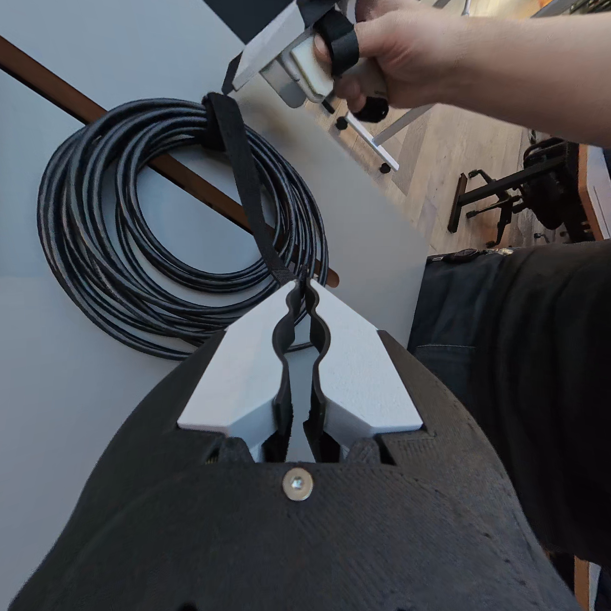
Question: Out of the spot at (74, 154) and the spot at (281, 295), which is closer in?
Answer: spot at (281, 295)

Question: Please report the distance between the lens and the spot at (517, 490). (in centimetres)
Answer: 25.4

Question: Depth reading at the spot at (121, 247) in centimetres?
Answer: 19.2

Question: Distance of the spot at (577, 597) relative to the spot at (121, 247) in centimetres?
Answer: 144.3

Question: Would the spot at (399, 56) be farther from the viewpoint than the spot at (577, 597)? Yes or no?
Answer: no

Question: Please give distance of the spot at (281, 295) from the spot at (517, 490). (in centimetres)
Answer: 32.1

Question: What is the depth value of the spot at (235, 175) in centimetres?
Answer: 19.7

